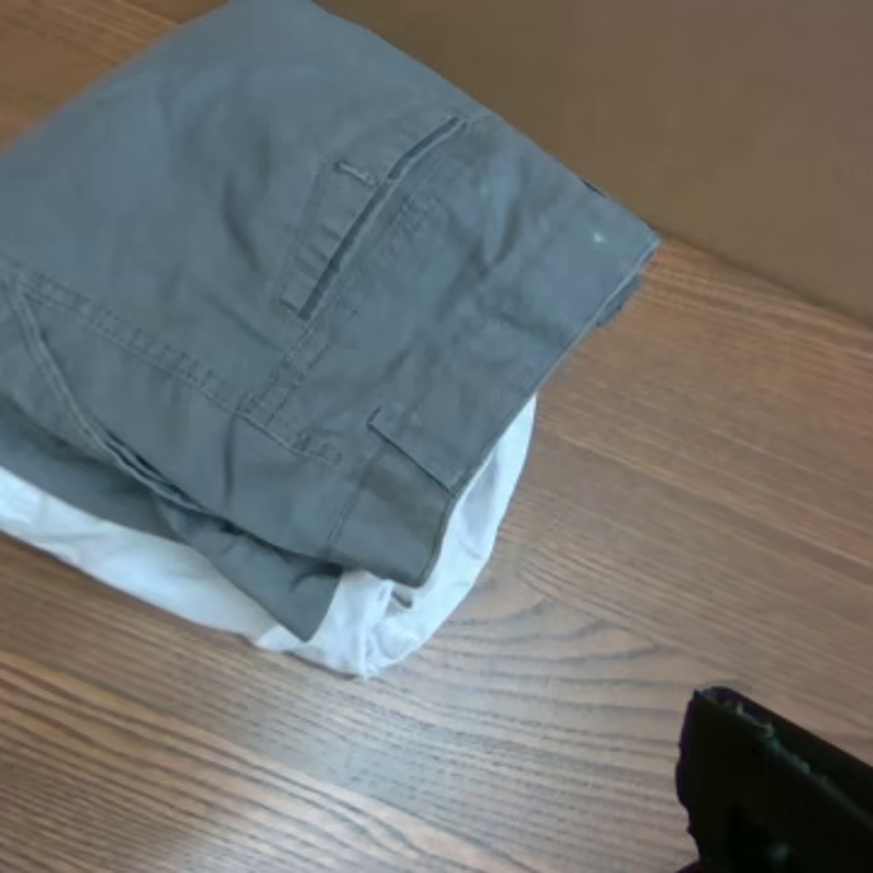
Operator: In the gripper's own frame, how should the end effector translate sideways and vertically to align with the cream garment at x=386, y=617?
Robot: right: 2.8 cm / down: 16.5 cm
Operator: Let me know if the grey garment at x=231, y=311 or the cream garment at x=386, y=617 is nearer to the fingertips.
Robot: the grey garment
